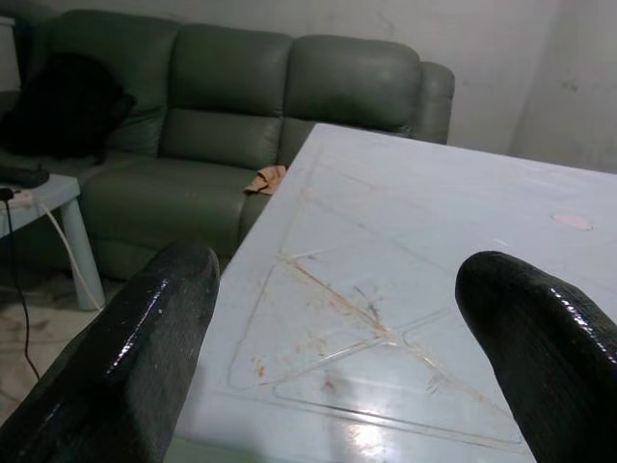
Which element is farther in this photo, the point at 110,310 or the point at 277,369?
the point at 277,369

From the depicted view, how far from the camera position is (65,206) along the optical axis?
108.2cm

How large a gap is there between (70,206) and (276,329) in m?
1.079

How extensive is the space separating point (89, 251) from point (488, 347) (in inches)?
51.66

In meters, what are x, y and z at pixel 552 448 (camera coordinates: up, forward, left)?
(-0.038, 0.068, -0.042)

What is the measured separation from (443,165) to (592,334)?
729 millimetres

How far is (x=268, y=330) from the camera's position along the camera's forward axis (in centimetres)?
25.2

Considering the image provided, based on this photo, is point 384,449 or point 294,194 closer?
point 384,449

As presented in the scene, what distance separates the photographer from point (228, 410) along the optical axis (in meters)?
0.194

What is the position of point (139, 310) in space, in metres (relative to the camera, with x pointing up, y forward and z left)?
(-0.013, 0.067, 0.030)

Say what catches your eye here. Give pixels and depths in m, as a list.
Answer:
- stained tabletop (367, 317): 0.277 m

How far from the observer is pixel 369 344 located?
0.253 m

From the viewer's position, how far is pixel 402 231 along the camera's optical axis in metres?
0.420

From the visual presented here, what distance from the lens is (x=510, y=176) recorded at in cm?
74.4

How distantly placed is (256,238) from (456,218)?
25.5 centimetres

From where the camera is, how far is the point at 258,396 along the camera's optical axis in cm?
20.5

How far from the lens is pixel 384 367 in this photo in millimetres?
236

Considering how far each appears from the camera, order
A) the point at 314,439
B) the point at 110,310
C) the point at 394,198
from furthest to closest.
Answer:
the point at 394,198 → the point at 314,439 → the point at 110,310
